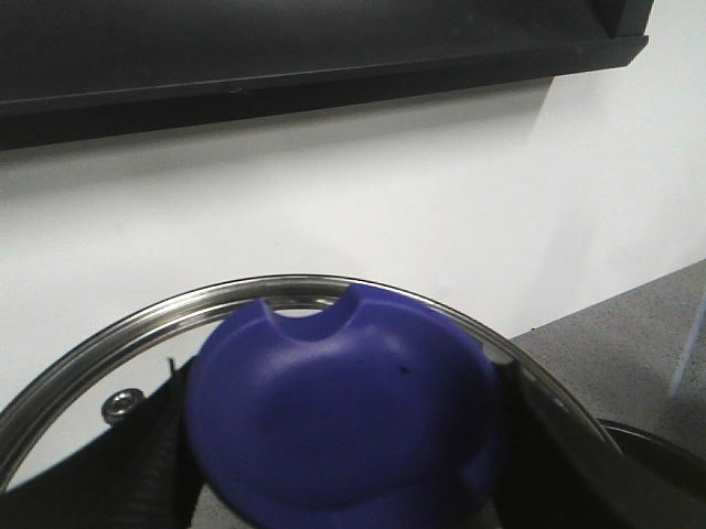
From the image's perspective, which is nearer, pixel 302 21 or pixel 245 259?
pixel 302 21

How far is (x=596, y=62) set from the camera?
394mm

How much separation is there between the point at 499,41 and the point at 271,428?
0.320 m

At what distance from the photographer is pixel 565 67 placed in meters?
0.383

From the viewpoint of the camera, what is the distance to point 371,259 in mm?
448

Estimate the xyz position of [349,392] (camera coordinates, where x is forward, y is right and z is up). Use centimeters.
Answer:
(9.8, -0.1, -2.7)

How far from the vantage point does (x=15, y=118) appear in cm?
23.1

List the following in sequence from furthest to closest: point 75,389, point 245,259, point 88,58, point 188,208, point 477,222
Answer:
point 477,222
point 245,259
point 188,208
point 88,58
point 75,389

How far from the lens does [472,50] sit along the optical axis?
0.339 m

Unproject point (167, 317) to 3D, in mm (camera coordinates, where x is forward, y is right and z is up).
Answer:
(178, -61, -25)

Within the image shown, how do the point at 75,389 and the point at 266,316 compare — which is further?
the point at 75,389

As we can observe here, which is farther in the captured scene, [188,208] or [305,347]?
[188,208]

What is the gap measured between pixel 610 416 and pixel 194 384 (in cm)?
51.0

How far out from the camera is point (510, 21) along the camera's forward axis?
1.159 feet

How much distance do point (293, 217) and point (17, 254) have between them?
0.171 metres

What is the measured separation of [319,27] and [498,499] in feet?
0.848

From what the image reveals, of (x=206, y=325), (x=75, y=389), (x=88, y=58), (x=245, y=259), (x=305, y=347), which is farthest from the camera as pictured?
(x=245, y=259)

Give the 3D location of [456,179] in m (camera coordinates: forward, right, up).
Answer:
(0.462, 0.087, 0.054)

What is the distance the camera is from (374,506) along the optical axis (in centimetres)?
8.8

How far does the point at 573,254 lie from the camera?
1.949 ft

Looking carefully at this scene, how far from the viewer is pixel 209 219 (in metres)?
0.362

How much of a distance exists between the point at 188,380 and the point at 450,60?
28.7cm

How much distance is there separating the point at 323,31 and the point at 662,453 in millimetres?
383
